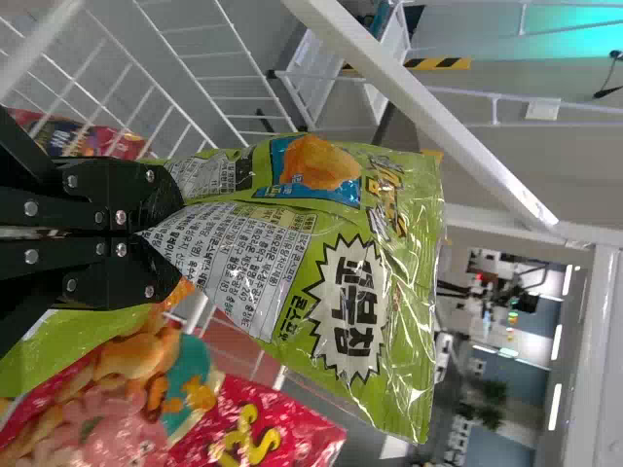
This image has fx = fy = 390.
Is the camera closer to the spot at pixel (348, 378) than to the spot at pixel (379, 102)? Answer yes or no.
Yes
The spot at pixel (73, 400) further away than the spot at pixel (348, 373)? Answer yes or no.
Yes
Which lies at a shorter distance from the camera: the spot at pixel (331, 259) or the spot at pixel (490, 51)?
The spot at pixel (331, 259)
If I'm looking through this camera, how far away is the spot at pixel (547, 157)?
159.3 cm
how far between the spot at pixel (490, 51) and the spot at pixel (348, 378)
219.6 cm
